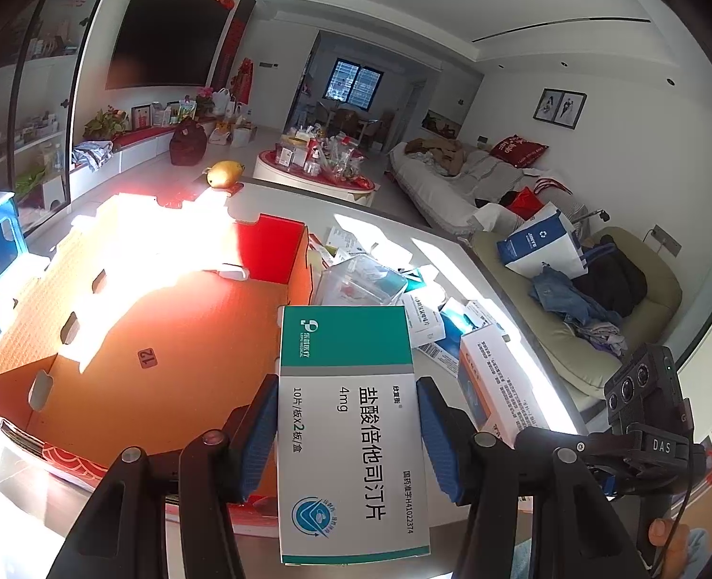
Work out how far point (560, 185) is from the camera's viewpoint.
1.77 metres
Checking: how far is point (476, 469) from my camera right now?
0.06 metres
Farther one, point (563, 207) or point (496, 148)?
point (496, 148)
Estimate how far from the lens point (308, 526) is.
0.07 metres
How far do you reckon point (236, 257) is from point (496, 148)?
3.20 metres
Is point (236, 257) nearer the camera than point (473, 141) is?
yes
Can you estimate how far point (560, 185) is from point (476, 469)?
2.47 metres
